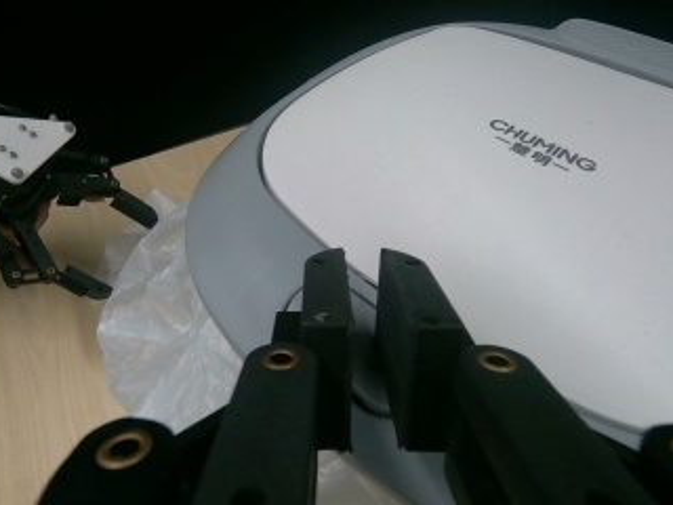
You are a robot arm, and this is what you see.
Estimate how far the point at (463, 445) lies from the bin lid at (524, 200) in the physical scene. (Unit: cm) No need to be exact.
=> Somewhere around 10 centimetres.
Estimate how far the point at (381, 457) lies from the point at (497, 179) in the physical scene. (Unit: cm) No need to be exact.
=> Somewhere around 10 centimetres.
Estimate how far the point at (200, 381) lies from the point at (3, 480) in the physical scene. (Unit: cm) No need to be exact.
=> Somewhere around 31 centimetres.
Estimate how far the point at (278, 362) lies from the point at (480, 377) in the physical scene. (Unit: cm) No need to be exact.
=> Somewhere around 3 centimetres.
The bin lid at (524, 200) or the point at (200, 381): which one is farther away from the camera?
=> The bin lid at (524, 200), I'd say.
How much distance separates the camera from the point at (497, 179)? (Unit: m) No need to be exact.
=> About 0.15 metres from the camera.
